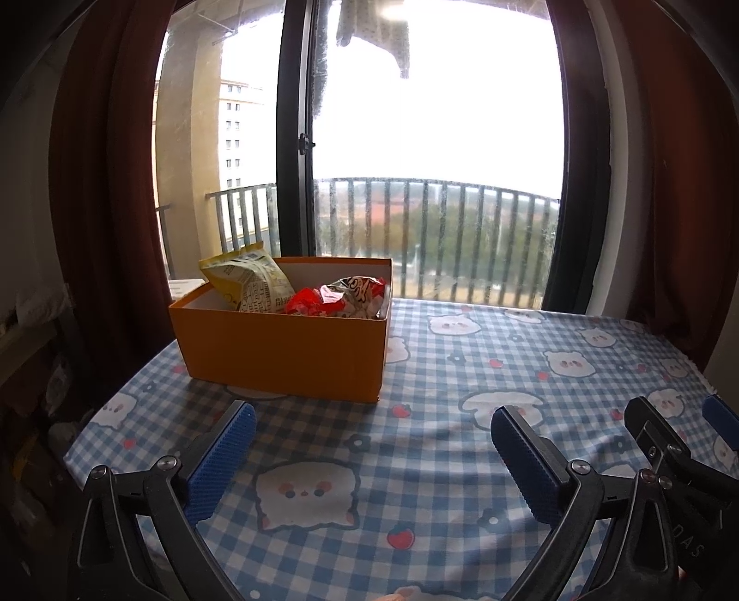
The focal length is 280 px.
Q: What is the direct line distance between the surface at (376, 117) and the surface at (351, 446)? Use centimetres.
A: About 75.6 centimetres.
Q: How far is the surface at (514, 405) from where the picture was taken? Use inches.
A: Close to 13.0 inches.
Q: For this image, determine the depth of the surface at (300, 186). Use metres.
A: Around 0.675 metres.
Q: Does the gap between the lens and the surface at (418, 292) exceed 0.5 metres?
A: yes
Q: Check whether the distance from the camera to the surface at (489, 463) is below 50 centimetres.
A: yes
